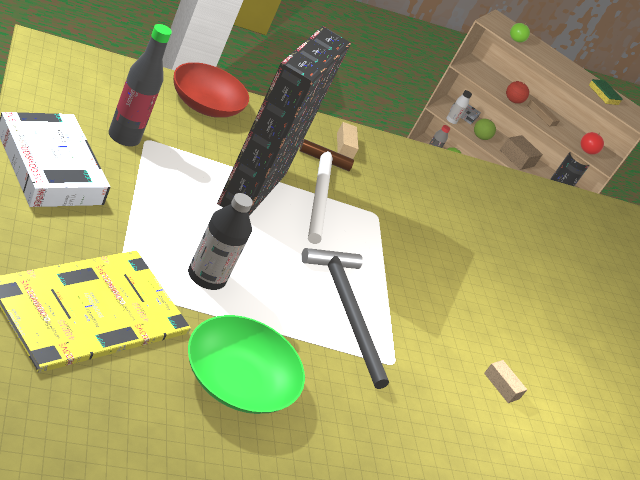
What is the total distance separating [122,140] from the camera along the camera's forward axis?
1747 mm

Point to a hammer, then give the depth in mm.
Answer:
(350, 305), 1645 mm

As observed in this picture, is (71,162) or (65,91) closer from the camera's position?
(71,162)

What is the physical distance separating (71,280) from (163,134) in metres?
0.470

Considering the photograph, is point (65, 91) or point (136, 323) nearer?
point (136, 323)

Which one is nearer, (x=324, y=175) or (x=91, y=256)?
(x=91, y=256)

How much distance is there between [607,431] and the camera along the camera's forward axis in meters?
1.718

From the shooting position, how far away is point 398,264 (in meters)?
1.830

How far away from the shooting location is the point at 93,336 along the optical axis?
4.526 feet

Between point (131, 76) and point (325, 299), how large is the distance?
507 millimetres

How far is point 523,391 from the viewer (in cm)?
166.1

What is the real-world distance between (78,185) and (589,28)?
13.842 ft

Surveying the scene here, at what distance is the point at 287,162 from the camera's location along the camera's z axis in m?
1.816

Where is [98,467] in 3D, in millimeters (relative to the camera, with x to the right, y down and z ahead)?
(-281, 289, 1242)

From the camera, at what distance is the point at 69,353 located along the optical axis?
4.395 feet

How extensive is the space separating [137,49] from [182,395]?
2507mm

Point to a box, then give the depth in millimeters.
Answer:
(285,117), 1603 millimeters

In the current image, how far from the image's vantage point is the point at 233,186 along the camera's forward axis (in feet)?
5.596

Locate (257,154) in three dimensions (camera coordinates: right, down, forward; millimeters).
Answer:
(-106, -145, 1657)
